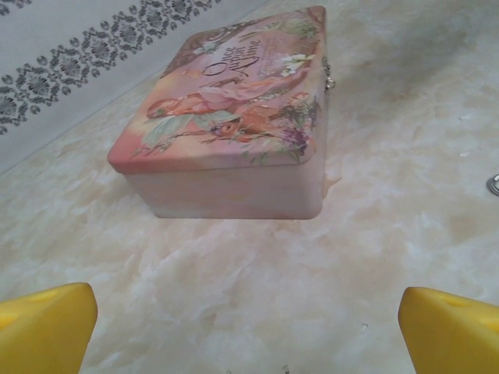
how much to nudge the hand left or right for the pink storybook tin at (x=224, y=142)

Left: 1.7 centimeters

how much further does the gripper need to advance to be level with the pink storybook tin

Approx. 15.3 centimeters

